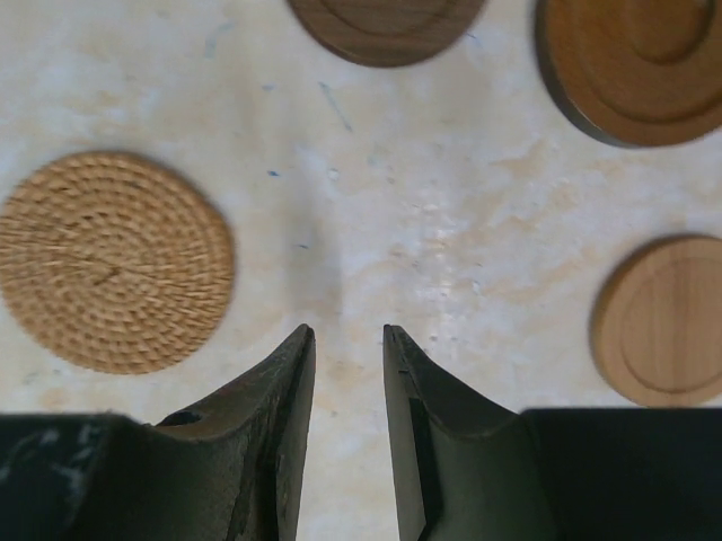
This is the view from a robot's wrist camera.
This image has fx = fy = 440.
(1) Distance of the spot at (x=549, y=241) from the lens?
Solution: About 20.8 centimetres
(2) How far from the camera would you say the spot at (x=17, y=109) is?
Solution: About 18.0 centimetres
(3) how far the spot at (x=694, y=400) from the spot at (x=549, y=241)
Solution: About 11.5 centimetres
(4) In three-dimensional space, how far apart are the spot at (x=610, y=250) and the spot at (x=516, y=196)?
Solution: About 5.6 centimetres
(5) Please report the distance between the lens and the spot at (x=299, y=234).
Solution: About 19.9 centimetres
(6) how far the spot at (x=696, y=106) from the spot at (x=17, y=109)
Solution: About 28.8 centimetres
